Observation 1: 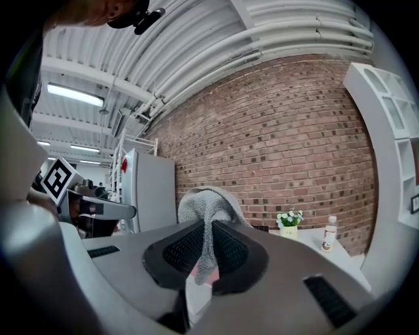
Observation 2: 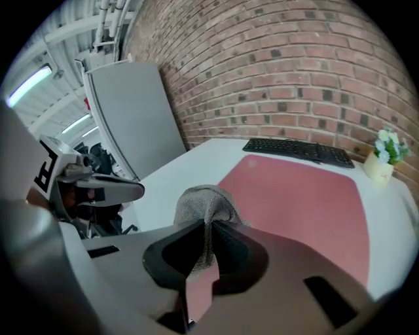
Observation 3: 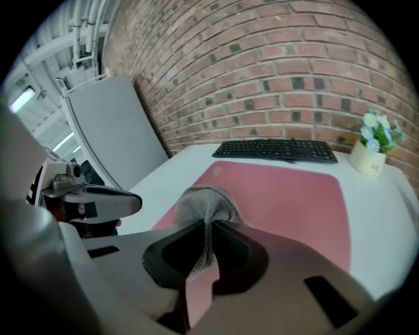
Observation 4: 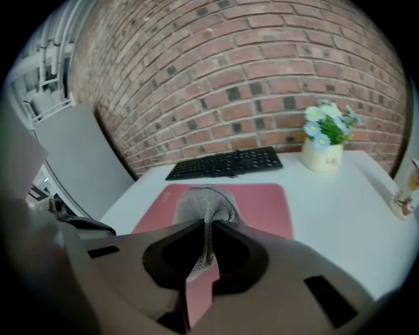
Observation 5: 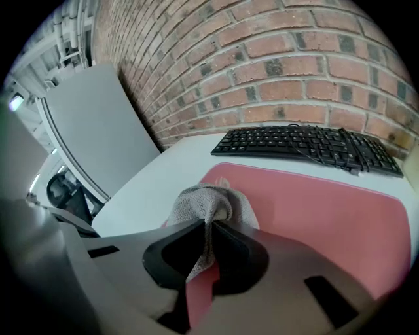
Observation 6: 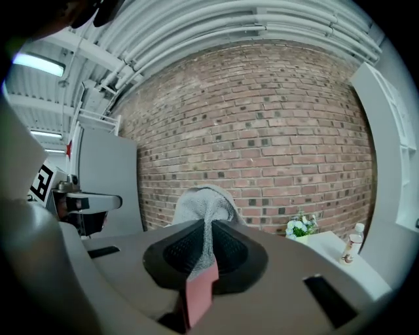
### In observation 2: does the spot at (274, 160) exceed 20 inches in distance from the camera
No.

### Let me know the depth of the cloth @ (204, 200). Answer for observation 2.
4.5 inches.

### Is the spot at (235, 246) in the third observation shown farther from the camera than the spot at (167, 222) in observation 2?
No.

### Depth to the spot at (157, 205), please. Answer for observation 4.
11.8 inches.

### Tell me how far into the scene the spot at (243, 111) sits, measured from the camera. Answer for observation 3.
14.5 inches.

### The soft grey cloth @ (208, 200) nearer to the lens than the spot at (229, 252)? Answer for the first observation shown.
No.

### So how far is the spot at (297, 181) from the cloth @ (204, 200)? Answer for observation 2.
10.1 inches.

